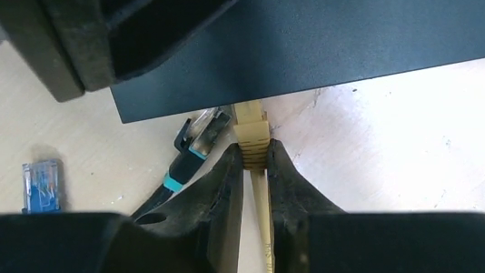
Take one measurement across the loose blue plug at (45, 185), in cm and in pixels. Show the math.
True size ≈ 1.4 cm
Opposite edges: (24, 187), (58, 185)
Apparent size = sqrt((58 - 24)^2 + (187 - 185)^2) = 34 px
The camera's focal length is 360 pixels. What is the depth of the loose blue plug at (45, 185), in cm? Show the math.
Depth = focal length * true size / apparent size = 360 * 1.4 / 34 = 14.8 cm
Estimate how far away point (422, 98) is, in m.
0.147
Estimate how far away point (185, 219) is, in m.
0.070
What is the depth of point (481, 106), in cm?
14.9
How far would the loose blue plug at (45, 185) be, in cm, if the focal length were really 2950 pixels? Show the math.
Depth = focal length * true size / apparent size = 2950 * 1.4 / 34 = 121.5 cm
